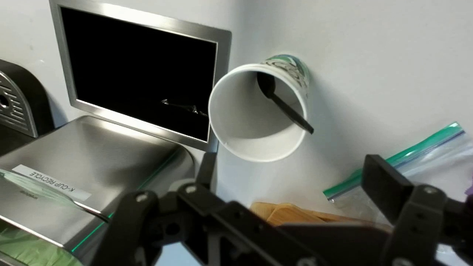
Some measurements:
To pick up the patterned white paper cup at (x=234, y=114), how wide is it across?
About 8.8 cm across.
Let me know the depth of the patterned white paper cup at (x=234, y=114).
The patterned white paper cup at (x=234, y=114) sits about 27.7 cm away.
